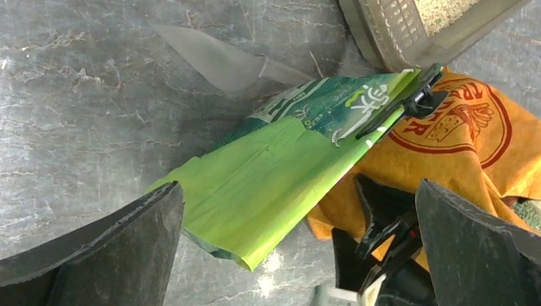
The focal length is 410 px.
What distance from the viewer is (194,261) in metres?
0.47

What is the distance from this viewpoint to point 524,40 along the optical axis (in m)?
0.71

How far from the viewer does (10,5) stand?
1.111 ft

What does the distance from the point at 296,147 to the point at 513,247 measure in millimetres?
235

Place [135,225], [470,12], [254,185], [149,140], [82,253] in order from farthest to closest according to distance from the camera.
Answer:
[470,12], [149,140], [254,185], [135,225], [82,253]

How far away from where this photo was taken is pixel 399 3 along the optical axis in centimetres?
44.5

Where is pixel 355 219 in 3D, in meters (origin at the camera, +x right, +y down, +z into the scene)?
(0.090, 0.071, 0.434)

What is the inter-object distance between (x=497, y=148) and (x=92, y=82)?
39.1 centimetres

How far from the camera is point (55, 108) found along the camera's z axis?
36.9 cm

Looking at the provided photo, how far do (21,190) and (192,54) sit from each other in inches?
7.60

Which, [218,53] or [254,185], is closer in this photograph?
[254,185]

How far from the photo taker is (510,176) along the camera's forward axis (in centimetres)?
37.2

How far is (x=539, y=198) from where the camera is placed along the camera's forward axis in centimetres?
38.7

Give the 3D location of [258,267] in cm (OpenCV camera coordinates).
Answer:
(-1.4, 13.9, 51.0)

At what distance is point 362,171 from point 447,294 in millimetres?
326

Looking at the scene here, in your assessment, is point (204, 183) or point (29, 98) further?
point (29, 98)

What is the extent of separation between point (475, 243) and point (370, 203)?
317 millimetres

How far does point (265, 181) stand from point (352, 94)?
0.395 ft

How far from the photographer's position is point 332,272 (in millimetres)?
576

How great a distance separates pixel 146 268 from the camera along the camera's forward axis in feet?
0.38

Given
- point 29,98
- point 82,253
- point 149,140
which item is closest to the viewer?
point 82,253

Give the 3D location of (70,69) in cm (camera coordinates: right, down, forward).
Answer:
(-17.3, -7.3, 36.8)
